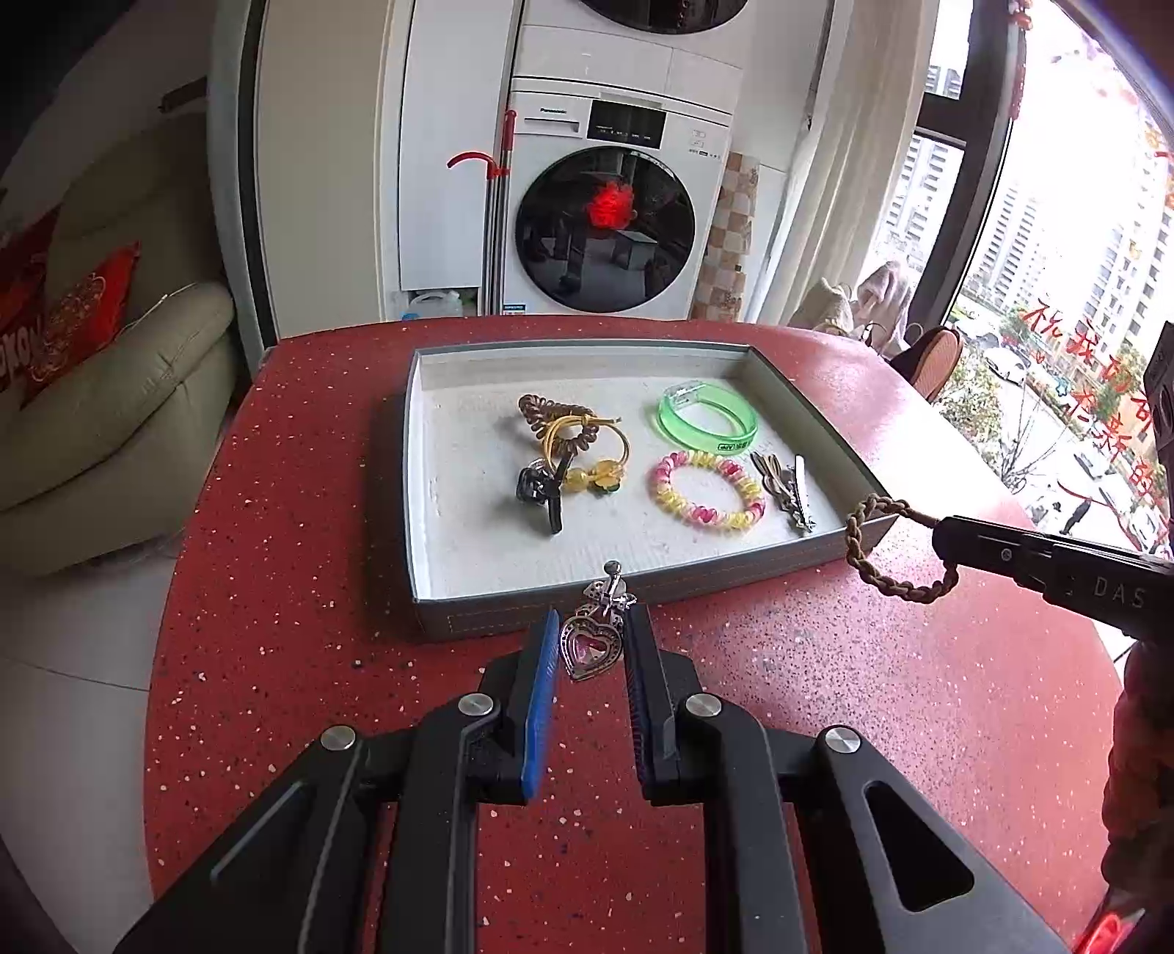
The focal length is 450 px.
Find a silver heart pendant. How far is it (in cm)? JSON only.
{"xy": [588, 643], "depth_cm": 12.6}
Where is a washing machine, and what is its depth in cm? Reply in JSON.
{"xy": [613, 177], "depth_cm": 95.4}
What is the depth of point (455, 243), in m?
1.032
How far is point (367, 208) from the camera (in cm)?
66.0
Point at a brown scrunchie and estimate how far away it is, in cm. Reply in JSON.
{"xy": [536, 409], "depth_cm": 28.6}
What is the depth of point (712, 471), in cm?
29.7
